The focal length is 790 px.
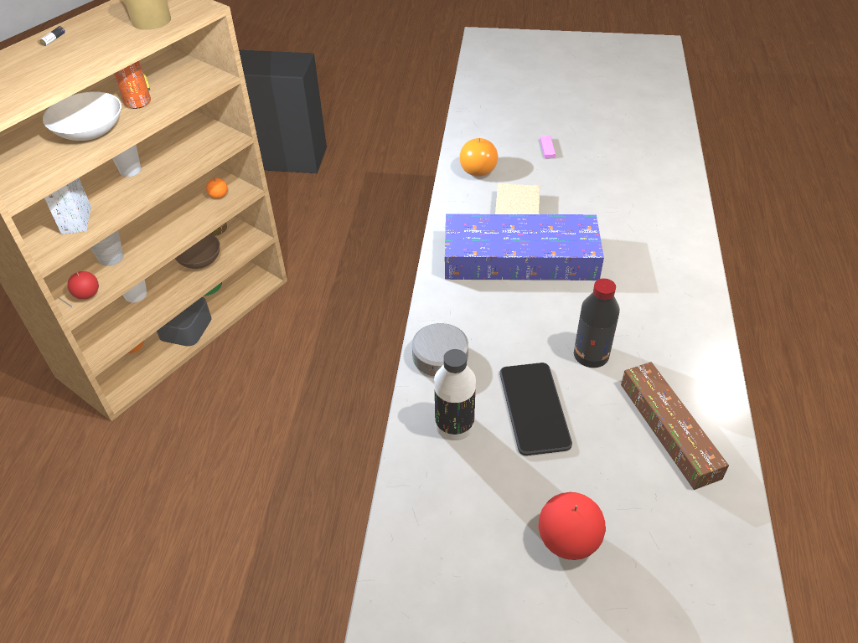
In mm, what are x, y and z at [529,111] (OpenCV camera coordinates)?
(212, -442, 1667)

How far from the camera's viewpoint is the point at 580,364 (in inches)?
47.05

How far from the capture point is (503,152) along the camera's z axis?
5.147 feet

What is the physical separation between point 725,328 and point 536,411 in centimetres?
35.0

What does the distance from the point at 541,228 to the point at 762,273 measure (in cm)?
155.5

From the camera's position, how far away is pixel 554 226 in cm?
133.3

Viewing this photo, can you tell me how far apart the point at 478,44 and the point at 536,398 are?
3.447ft

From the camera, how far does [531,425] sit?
3.644ft

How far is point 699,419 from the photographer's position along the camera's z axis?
1.123 m

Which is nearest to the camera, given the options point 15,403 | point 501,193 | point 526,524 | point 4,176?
point 526,524

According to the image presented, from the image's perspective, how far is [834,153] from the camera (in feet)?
9.956

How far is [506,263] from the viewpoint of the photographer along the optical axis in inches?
50.96

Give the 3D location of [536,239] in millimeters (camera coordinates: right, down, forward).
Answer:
(178, -135, 1311)

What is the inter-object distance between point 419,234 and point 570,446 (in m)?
1.758

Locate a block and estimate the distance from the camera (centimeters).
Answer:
[547, 146], 155.9 centimeters

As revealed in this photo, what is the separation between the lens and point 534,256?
128.3 cm

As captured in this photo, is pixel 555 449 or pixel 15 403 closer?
pixel 555 449

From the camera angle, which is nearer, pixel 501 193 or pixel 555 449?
pixel 555 449

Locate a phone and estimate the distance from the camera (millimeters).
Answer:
(534,409), 1129 millimeters
